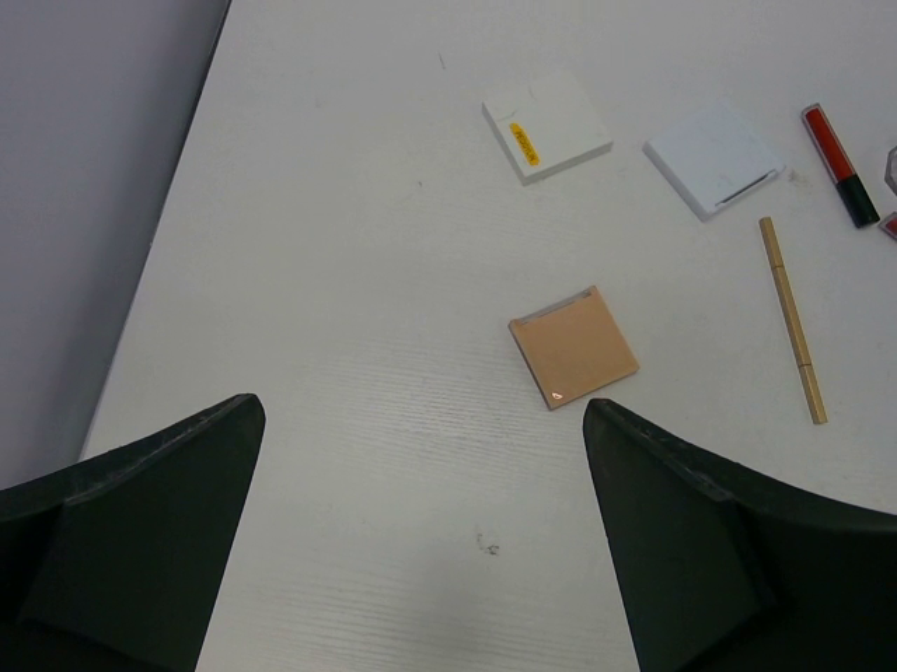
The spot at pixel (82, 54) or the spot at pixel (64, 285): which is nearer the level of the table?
The spot at pixel (64, 285)
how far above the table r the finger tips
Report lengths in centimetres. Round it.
22 centimeters
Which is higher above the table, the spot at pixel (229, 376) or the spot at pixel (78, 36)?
The spot at pixel (78, 36)
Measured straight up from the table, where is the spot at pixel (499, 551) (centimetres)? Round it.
0 centimeters
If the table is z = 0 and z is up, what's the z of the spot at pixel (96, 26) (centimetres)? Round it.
8 centimeters
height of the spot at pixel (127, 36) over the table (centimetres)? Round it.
5 centimeters
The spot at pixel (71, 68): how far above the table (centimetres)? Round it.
8 centimeters
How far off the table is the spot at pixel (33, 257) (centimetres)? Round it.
6 centimeters
